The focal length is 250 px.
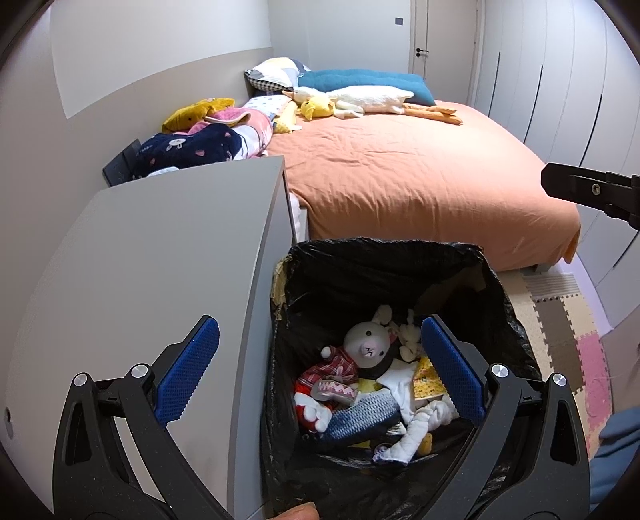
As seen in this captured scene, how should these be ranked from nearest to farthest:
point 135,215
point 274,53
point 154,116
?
1. point 135,215
2. point 154,116
3. point 274,53

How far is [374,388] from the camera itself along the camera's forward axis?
15.52 inches

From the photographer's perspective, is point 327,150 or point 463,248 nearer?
point 463,248

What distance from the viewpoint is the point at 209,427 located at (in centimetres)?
13.7

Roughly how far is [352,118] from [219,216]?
126.6 centimetres

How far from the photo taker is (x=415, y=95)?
1424 mm

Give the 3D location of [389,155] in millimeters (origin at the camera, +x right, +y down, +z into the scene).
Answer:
(285, -423, 964)

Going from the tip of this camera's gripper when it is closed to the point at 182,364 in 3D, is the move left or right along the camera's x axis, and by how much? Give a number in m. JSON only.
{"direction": "left", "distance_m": 0.049}

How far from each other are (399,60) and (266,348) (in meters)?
3.093

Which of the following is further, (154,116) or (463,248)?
(154,116)

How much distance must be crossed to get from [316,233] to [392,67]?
2571 millimetres

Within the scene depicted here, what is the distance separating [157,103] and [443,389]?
1096mm

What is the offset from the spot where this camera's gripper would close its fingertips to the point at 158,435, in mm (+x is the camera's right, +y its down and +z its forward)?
(-42, 12, -91)

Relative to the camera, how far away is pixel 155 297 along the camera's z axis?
0.702 feet

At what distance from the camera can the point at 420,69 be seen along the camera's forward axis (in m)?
2.118

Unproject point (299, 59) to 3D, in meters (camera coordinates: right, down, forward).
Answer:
(-0.251, -2.146, 2.068)

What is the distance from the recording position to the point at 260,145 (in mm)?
846

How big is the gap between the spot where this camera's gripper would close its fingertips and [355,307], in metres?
0.307

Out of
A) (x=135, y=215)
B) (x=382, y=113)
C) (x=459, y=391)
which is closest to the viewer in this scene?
(x=459, y=391)

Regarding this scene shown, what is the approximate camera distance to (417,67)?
2.112m

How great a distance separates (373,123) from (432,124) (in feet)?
1.255

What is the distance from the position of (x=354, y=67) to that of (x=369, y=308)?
2.799 metres

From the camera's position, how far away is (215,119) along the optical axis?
2.150ft

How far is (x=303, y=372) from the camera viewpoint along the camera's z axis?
15.00 inches

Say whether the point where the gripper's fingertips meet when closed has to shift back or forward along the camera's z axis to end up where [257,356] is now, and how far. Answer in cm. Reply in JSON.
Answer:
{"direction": "forward", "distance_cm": 9.0}

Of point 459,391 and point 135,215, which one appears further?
point 135,215

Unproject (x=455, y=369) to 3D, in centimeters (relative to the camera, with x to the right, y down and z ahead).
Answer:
(5.0, 4.3, 7.5)
